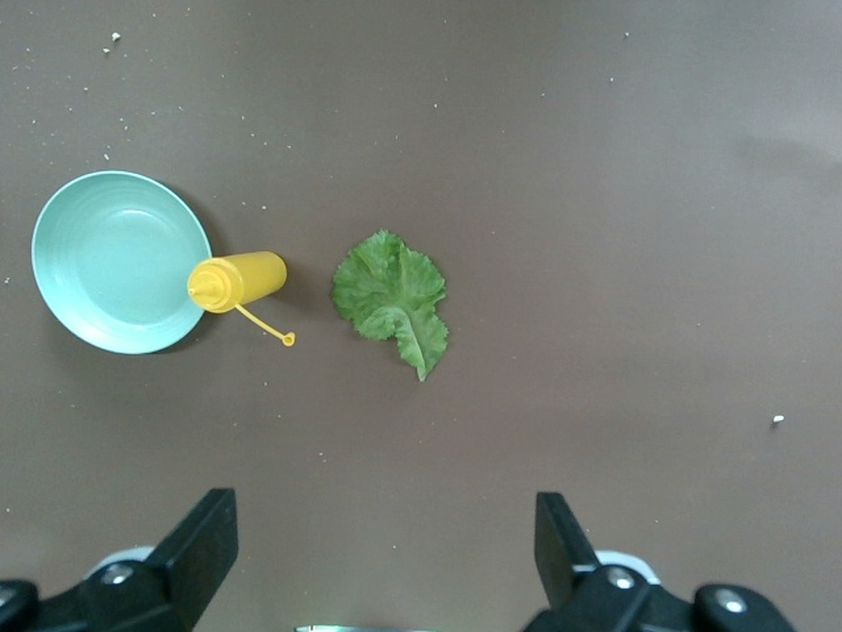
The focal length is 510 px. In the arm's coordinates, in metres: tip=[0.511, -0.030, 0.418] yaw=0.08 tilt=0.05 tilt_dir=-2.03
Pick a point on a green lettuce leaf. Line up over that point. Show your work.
Green lettuce leaf: at (387, 283)
Spot straight below the gripper: (420, 313)
Gap right in the picture ≈ -0.036 m
Gap up in the picture ≈ 0.034 m
Picture right, in the arm's axes = (cos(yaw), sin(yaw)) = (cos(0.08), sin(0.08)) = (0.997, 0.080)
Picture up, in the arm's axes = (-sin(yaw), cos(yaw)) = (-0.080, 0.997)
Move = gap right × picture right + gap up × picture up = -0.036 × (0.997, 0.080) + 0.034 × (-0.080, 0.997) = (-0.039, 0.031) m
Target = tip + move = (0.511, -0.030) + (-0.039, 0.031) = (0.472, 0.001) m
Length of the move = √((-0.039)² + 0.031²) = 0.050 m
Lined up before moving (within 0.02 m)? 0.050 ≥ 0.02, so no
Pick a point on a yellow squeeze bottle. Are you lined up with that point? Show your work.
Yellow squeeze bottle: at (224, 283)
Spot straight below the gripper: (420, 313)
Gap right in the picture ≈ -0.161 m
Gap up in the picture ≈ 0.048 m
Picture right, in the arm's axes = (cos(yaw), sin(yaw)) = (cos(0.08), sin(0.08)) = (0.997, 0.080)
Picture up, in the arm's axes = (-sin(yaw), cos(yaw)) = (-0.080, 0.997)
Move = gap right × picture right + gap up × picture up = -0.161 × (0.997, 0.080) + 0.048 × (-0.080, 0.997) = (-0.164, 0.035) m
Target = tip + move = (0.511, -0.030) + (-0.164, 0.035) = (0.347, 0.005) m
Length of the move = √((-0.164)² + 0.035²) = 0.168 m
Lined up (within 0.02 m)? 0.168 ≥ 0.02, so no
